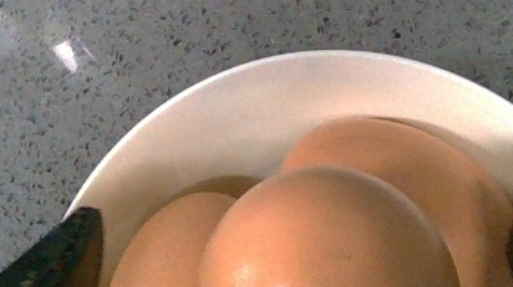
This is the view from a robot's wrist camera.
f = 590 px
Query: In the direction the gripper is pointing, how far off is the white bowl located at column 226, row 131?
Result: 4 cm
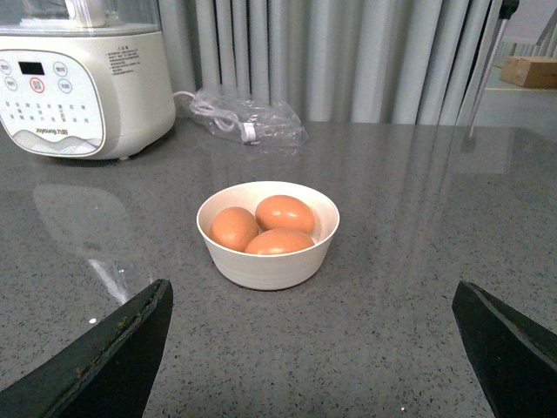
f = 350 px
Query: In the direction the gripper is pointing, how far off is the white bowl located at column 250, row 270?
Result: 12 cm
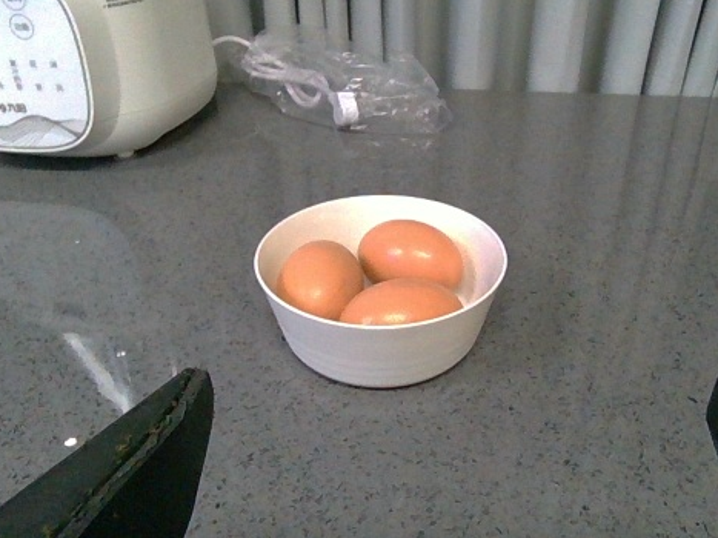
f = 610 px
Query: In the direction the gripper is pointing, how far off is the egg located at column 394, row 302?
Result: 14 cm
